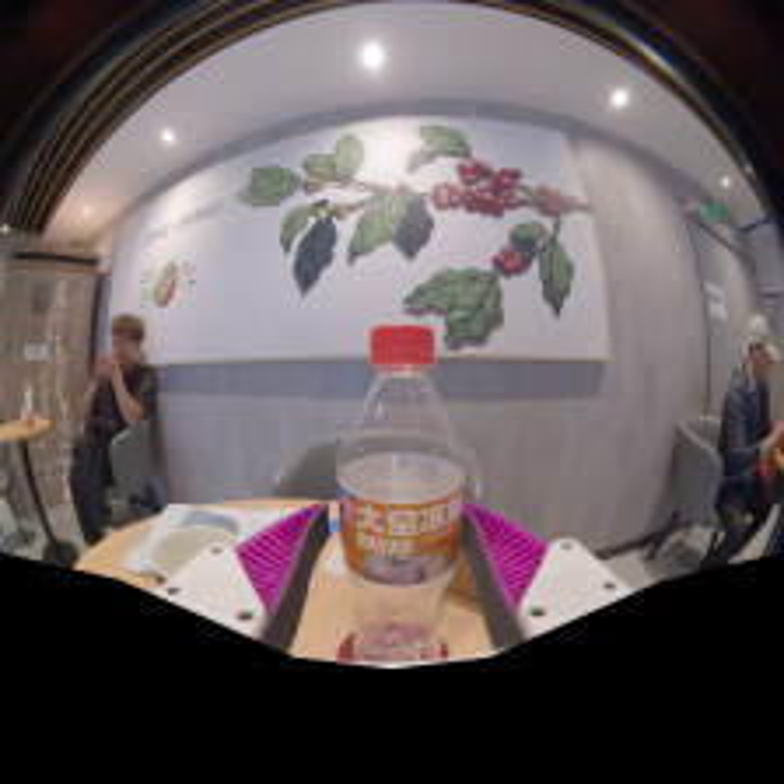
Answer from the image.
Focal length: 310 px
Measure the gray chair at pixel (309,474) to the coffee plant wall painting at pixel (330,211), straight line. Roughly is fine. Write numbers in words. one hundred five centimetres
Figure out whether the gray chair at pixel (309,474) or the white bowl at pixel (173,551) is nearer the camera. the white bowl
